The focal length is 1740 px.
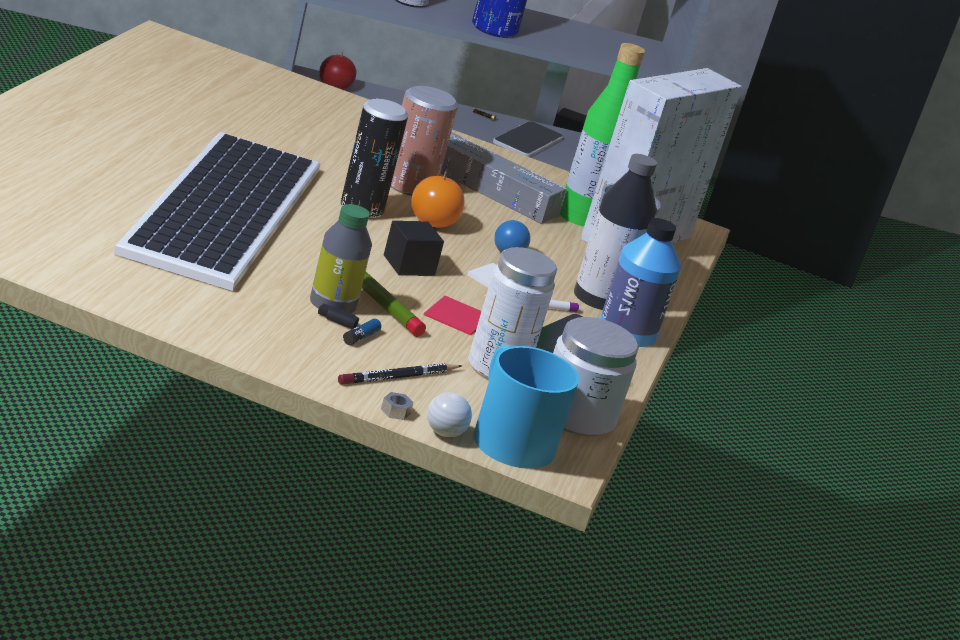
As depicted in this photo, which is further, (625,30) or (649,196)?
(625,30)

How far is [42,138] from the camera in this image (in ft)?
6.599

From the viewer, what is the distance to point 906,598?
9.498 ft

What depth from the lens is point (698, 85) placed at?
6.876 ft

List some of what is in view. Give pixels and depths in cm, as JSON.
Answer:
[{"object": "ball", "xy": [449, 414], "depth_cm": 163.6}]

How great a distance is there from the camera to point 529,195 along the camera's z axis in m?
2.153

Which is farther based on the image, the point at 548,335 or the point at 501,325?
the point at 548,335

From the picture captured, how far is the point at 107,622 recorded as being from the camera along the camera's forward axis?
7.685 ft

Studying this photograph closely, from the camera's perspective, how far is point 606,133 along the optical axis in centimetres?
212.4

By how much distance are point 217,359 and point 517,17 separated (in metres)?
1.377

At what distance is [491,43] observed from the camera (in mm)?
2898

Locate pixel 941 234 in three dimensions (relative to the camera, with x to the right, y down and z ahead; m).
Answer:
(1.178, -0.218, 4.432)

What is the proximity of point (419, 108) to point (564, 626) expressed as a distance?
2.948ft

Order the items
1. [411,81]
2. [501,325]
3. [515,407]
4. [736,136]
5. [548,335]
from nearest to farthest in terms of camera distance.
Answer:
1. [515,407]
2. [501,325]
3. [548,335]
4. [736,136]
5. [411,81]

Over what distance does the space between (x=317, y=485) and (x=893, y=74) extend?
1728mm

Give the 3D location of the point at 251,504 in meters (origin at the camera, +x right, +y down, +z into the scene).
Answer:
(-0.350, 0.283, 2.661)

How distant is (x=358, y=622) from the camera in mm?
2477

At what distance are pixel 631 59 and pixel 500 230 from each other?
270 mm
